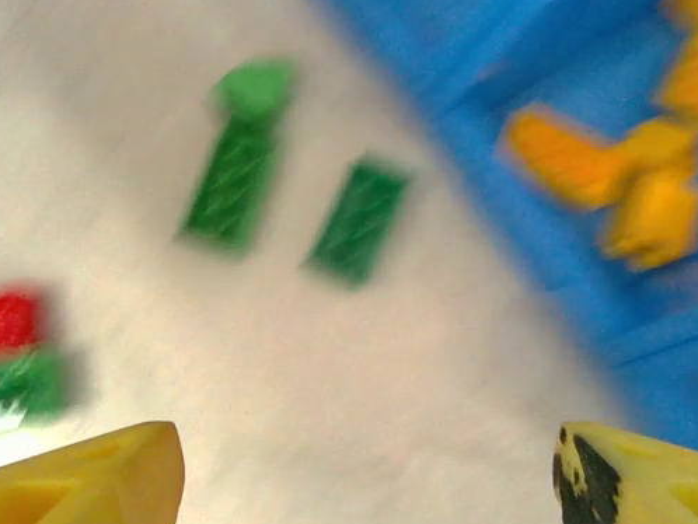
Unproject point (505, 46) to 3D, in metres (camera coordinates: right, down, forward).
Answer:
(0.066, -0.090, 0.226)

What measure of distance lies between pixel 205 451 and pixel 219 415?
0.018 m

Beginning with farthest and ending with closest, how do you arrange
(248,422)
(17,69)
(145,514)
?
(17,69) → (248,422) → (145,514)

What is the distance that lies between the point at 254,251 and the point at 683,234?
0.223m

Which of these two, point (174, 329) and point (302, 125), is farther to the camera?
point (302, 125)

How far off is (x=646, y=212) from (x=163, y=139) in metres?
0.260

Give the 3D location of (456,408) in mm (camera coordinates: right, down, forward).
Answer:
(56, 76, 289)

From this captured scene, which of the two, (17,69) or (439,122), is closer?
(439,122)

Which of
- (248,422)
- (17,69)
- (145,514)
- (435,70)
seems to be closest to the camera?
(145,514)

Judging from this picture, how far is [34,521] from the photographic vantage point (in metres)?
0.074

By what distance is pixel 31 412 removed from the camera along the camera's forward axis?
256mm

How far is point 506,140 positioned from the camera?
11.99 inches

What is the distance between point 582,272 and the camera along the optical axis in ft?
0.817

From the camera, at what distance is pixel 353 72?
31.8cm

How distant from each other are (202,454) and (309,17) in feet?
0.819

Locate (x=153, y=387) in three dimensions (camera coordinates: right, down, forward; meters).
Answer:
(-0.098, 0.063, 0.280)

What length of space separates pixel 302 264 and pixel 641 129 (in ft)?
0.679

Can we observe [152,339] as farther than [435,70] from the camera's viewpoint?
Yes

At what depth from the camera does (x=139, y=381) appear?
11.01 inches

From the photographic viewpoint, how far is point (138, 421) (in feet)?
0.908

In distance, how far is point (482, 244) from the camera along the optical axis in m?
0.306

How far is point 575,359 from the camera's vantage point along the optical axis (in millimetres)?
298
